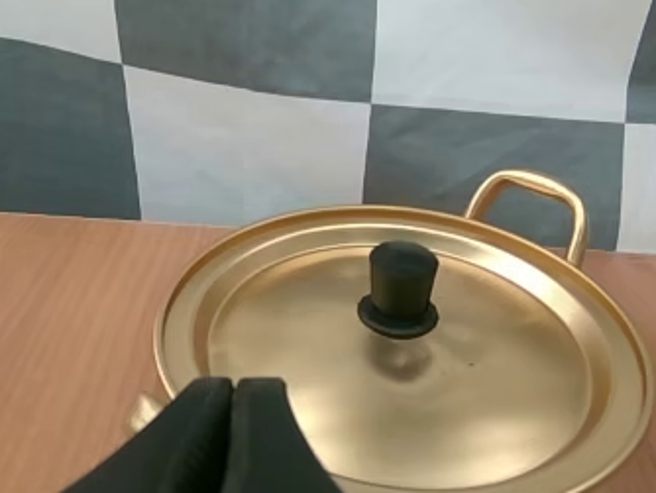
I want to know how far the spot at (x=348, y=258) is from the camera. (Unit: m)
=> 0.321 m
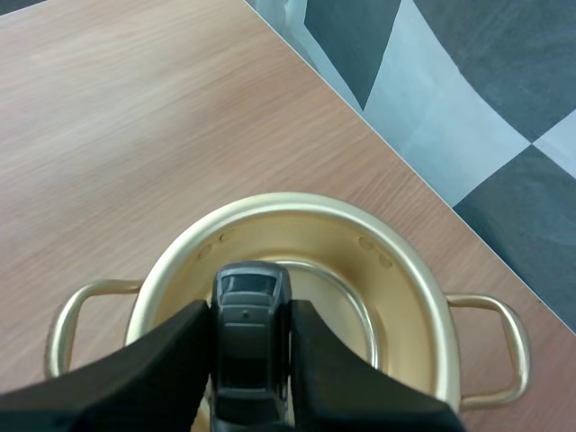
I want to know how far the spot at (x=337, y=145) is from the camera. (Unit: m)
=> 0.305 m
